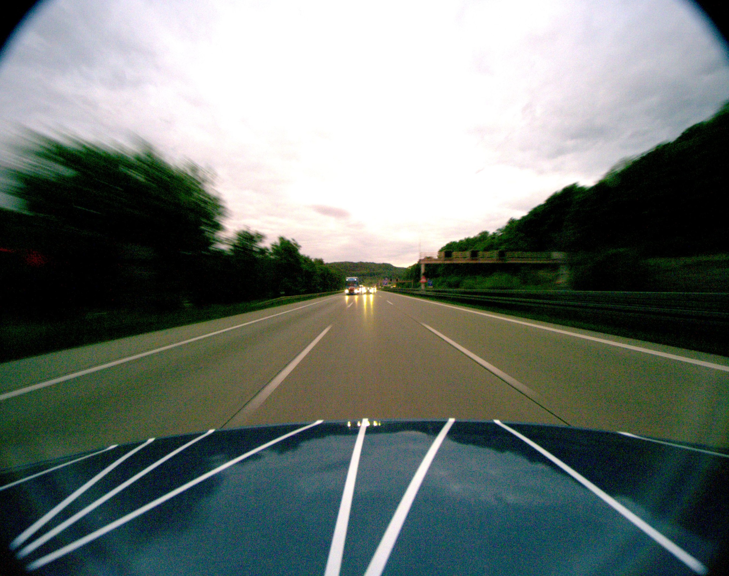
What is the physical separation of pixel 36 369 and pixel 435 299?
27.0 meters

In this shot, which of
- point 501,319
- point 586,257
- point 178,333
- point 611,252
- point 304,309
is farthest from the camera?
point 586,257

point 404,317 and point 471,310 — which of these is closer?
point 404,317

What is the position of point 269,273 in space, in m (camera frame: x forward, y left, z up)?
(36.79, 13.94, 2.46)

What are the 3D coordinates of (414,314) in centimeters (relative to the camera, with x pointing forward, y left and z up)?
(1499, -287, -138)

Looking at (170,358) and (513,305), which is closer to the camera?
(170,358)

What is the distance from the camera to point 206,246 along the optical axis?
21.9 metres

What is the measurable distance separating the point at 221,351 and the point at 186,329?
6018 mm

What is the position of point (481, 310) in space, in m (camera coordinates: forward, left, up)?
(15.66, -7.05, -1.22)

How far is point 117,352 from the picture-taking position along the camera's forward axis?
7348 mm

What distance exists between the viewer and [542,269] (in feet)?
198

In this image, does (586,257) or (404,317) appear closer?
(404,317)

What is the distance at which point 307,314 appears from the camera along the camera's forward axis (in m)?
16.3

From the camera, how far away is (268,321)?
1334 cm

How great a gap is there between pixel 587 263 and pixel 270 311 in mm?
47597

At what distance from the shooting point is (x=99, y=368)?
5.88 meters

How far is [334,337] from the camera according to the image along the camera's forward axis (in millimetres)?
8621

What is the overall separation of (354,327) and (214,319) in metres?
8.92

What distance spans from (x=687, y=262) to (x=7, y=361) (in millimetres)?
56716

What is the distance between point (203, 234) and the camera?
21176 millimetres

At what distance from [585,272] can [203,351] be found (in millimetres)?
59745

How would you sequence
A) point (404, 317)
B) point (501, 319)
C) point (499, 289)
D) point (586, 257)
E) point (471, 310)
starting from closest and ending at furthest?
point (501, 319) → point (404, 317) → point (499, 289) → point (471, 310) → point (586, 257)

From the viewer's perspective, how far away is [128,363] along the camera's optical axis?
614cm
